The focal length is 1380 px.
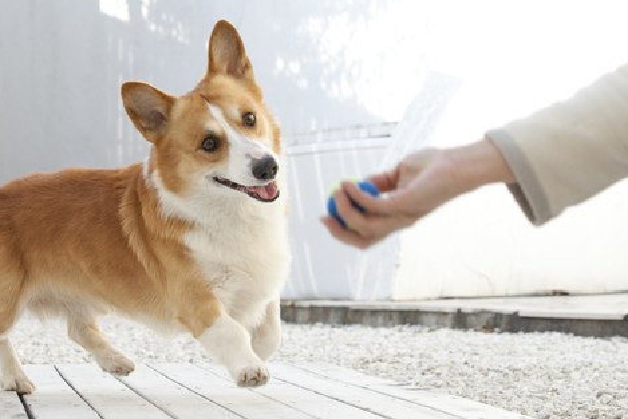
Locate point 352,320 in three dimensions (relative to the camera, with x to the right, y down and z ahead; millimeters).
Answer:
(146, 422, 5285)

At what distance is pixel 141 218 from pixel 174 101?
0.26 meters

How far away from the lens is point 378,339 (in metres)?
4.53

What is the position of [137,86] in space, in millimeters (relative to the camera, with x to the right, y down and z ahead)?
(-352, -245, 2731)

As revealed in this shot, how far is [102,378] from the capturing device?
3026 mm

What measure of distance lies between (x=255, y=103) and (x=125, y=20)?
554 centimetres

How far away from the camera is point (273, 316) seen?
9.43 ft

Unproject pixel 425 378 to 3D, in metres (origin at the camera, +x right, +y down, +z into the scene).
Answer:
(0.28, 0.42, 3.48)

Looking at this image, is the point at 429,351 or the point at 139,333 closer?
the point at 429,351

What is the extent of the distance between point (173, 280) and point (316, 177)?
11.1ft

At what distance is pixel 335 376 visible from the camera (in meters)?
3.01

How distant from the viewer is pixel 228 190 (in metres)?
2.69

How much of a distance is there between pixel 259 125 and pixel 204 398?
0.54 metres

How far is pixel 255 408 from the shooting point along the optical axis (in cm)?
242

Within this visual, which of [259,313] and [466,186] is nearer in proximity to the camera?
[466,186]

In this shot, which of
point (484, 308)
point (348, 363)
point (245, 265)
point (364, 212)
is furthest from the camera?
point (484, 308)

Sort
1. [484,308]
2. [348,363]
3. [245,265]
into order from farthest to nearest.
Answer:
[484,308] → [348,363] → [245,265]

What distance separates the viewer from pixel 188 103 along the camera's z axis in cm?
273

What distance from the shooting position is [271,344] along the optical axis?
287 centimetres

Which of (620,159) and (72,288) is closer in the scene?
(620,159)

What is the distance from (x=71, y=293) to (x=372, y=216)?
1868mm

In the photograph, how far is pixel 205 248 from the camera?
274 cm

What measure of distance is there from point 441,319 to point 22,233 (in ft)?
7.44
